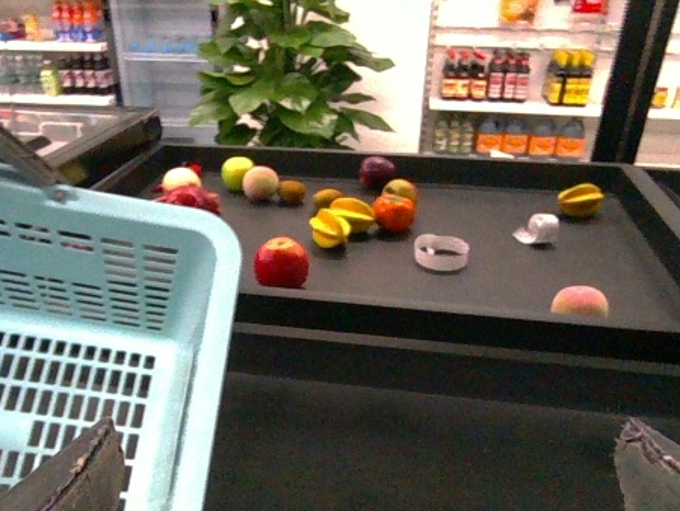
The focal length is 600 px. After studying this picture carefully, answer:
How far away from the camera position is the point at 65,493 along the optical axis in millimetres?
77

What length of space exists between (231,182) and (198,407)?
1.056 m

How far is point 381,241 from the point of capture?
115.6 cm

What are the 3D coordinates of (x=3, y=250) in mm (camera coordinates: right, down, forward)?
(-270, -5, 468)

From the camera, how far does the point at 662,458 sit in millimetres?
89

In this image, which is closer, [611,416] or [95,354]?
[95,354]

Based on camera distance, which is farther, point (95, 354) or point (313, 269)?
point (313, 269)

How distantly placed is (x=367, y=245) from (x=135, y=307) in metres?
0.656

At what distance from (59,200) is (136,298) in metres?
0.123

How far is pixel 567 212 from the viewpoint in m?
1.238

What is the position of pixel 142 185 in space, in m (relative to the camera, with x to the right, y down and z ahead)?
(-0.457, -0.162, 1.382)

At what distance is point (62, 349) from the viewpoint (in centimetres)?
54.7

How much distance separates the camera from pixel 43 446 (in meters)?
0.498

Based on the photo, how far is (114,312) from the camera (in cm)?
53.8

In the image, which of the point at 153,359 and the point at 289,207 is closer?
the point at 153,359

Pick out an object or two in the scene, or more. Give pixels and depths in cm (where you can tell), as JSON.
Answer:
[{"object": "white ring", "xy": [442, 251]}, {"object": "dark raised shelf", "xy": [485, 283]}, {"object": "red apple", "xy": [283, 262], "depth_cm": 98.9}]

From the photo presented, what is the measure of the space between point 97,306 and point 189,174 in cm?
80.6

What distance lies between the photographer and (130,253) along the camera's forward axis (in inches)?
18.36
